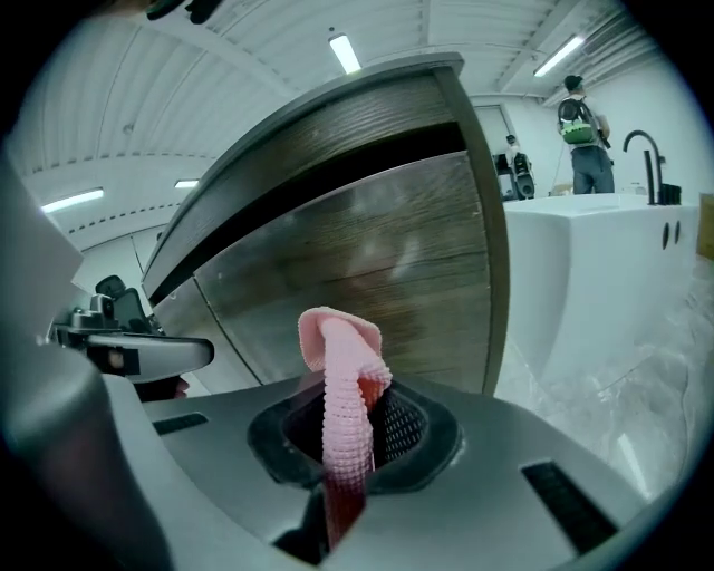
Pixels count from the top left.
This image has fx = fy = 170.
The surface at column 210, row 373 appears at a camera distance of 0.330 meters.
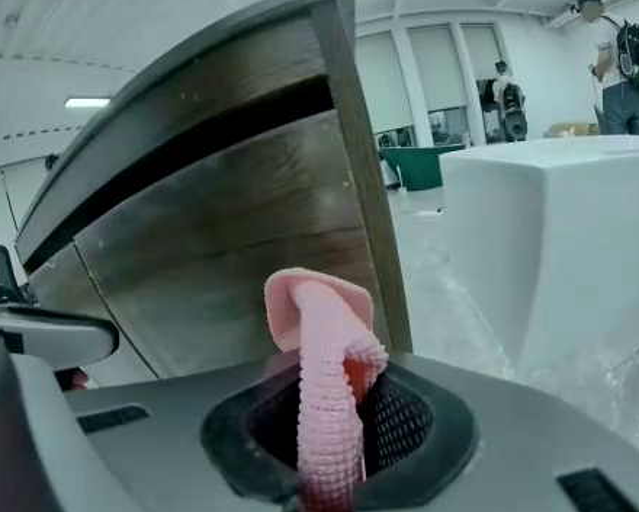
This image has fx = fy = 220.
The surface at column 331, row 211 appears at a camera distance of 0.154 meters.
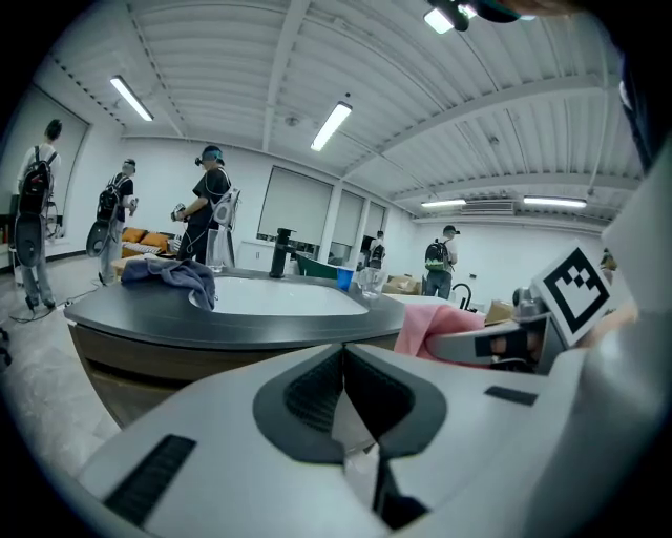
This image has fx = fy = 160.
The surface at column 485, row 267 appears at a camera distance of 3.310 meters.
